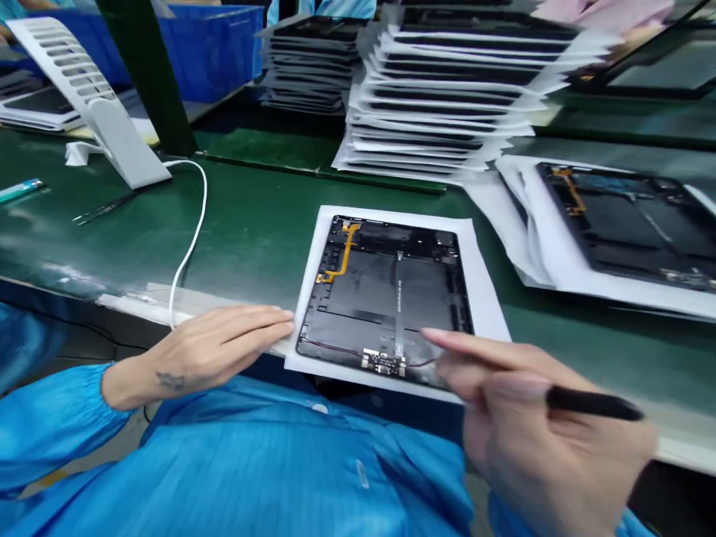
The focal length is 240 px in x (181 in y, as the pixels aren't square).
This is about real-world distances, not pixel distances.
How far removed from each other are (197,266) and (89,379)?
0.166 metres

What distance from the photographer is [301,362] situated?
0.213 m

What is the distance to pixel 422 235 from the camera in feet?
1.169

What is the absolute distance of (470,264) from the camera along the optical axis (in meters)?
0.341

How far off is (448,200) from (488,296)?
0.216m

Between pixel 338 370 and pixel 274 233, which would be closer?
pixel 338 370

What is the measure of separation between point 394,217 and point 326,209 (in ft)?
0.304

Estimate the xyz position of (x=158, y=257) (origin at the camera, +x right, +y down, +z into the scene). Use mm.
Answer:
(-235, -18, 224)

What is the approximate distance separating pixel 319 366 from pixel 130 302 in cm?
20.8

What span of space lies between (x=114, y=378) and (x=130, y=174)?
13.37 inches

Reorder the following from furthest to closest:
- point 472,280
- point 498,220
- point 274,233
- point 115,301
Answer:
point 498,220
point 472,280
point 274,233
point 115,301

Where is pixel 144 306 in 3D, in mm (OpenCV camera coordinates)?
(-213, 54, 186)

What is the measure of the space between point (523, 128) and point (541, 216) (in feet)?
0.462

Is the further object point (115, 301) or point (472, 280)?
point (472, 280)

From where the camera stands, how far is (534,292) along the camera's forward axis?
13.71 inches

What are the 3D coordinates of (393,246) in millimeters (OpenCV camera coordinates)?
(38, -36, 331)

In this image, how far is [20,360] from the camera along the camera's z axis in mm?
303

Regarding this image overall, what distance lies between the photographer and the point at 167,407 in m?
0.273

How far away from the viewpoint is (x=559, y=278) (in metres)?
0.303

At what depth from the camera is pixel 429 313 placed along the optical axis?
28.8 cm

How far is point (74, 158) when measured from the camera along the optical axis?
0.255m

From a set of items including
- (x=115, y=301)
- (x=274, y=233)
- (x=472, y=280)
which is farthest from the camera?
(x=472, y=280)

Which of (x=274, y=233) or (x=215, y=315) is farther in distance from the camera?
(x=274, y=233)
